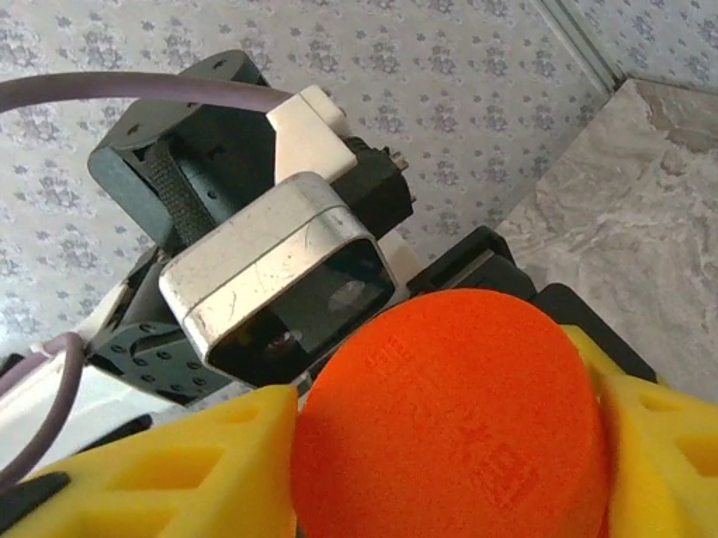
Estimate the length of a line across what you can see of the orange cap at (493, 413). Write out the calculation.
Actual span: about 4.6 cm
Edge pixels: (301, 413), (599, 413)
Span in pixels = 599 - 301 = 298 px
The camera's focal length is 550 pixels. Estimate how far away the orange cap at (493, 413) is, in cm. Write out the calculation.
Depth = focal length * actual span / span in pixels = 550 * 4.6 / 298 = 8.5 cm
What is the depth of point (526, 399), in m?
0.081
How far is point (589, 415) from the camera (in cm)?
7.9
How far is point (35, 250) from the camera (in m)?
0.690
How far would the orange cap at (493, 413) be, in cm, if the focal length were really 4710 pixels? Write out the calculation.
Depth = focal length * actual span / span in pixels = 4710 * 4.6 / 298 = 72.7 cm
